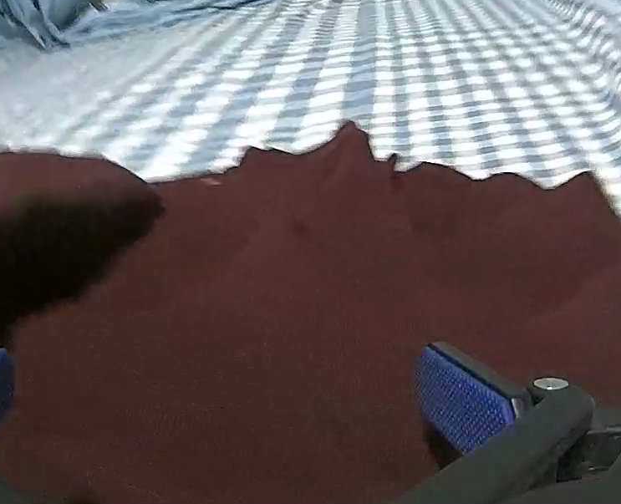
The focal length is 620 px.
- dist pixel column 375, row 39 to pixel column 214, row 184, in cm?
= 46
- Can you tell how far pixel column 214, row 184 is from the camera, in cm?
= 43
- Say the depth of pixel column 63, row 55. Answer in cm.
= 116
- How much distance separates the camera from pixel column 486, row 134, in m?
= 0.46
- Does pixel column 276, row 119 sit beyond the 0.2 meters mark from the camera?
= Yep
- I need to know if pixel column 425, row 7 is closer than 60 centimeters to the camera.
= Nope
